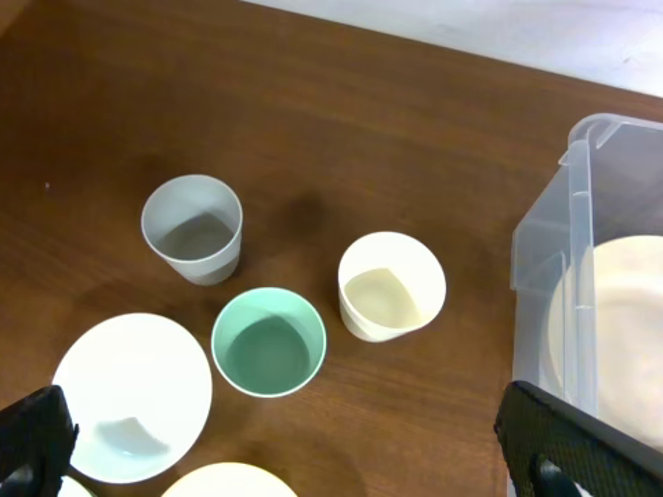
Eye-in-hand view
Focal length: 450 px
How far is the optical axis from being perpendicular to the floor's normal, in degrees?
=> 65
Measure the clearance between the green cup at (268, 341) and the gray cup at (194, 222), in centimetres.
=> 3.5
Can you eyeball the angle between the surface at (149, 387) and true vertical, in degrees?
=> 81
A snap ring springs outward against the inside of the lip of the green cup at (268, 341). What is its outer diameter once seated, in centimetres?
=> 7.1
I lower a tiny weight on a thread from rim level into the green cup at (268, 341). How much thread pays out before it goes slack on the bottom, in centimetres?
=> 7.6
